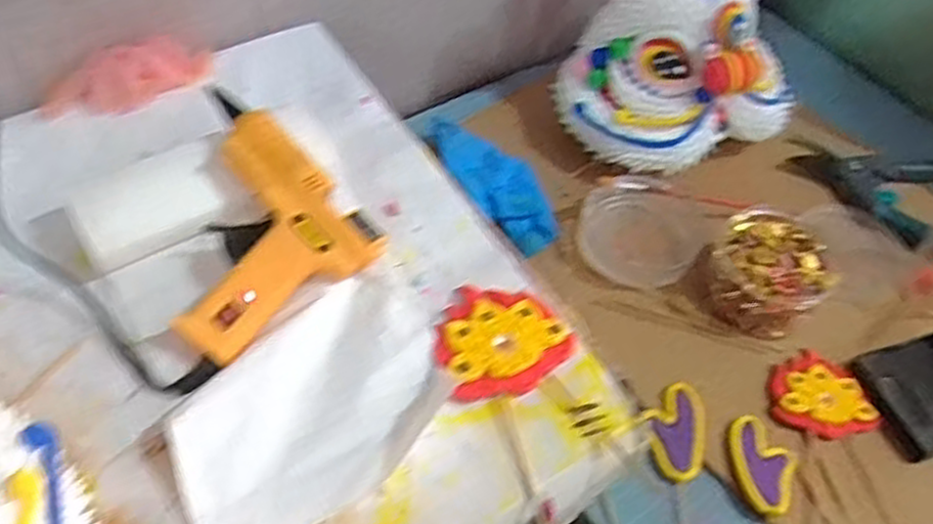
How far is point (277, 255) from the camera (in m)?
0.459
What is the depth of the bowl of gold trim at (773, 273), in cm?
67.2
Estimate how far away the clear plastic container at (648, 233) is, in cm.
70.3
